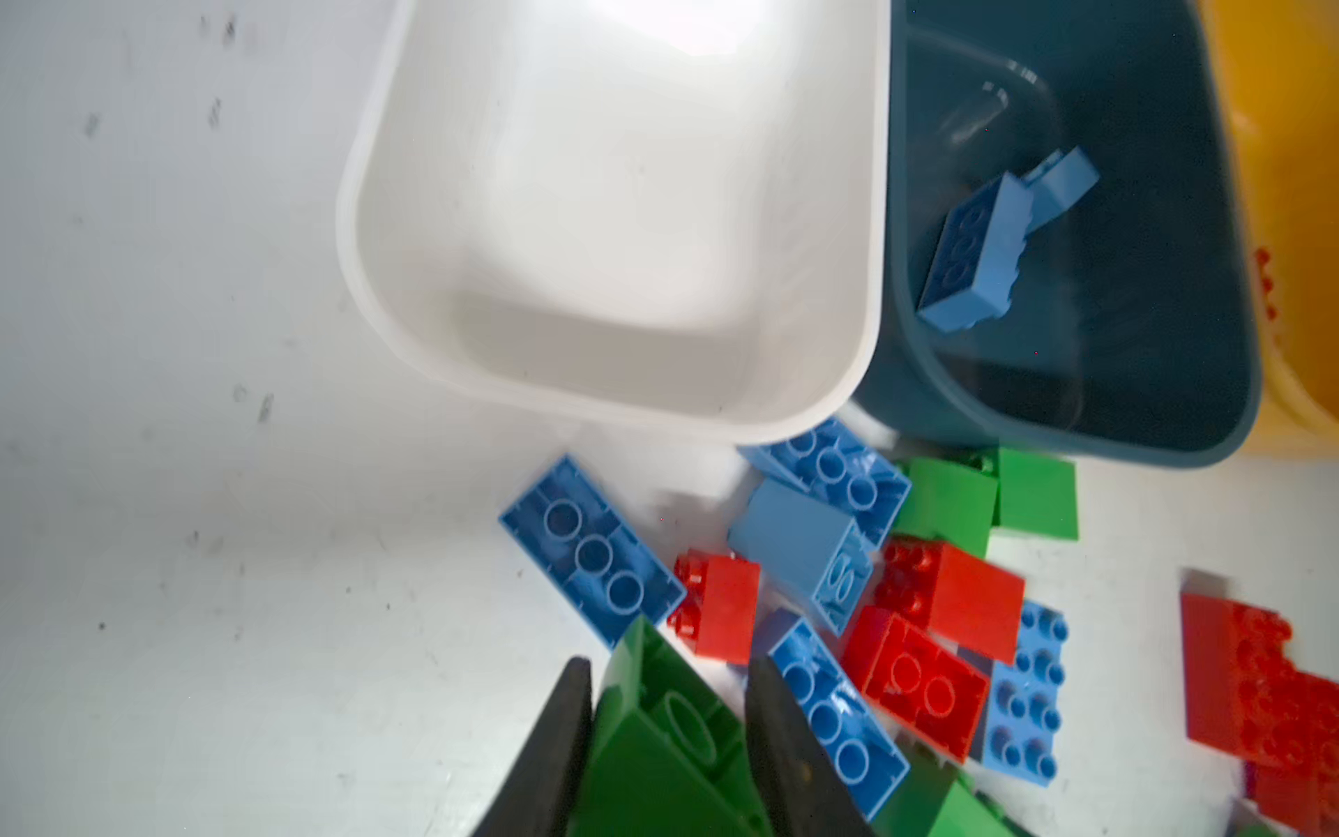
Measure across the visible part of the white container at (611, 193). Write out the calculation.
True size ≈ 16.6 cm
Edge pixels: (337, 221), (883, 221)
Apparent size = 883 − 337 = 546 px
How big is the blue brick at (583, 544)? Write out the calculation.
True size ≈ 6.2 cm
Edge pixels: (532, 487), (653, 623)
Apparent size = √((653 − 532)² + (623 − 487)²) = 182 px
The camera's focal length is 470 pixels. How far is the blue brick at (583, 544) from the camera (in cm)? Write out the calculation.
Distance from the camera = focal length × true size / apparent size = 470 × 6.2 / 182 = 16.0 cm
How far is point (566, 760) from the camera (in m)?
0.068
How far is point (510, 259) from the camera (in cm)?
19.8
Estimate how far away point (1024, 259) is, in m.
0.254
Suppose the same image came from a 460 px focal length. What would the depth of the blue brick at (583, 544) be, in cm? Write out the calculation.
Distance from the camera = focal length × true size / apparent size = 460 × 6.2 / 182 = 15.7 cm
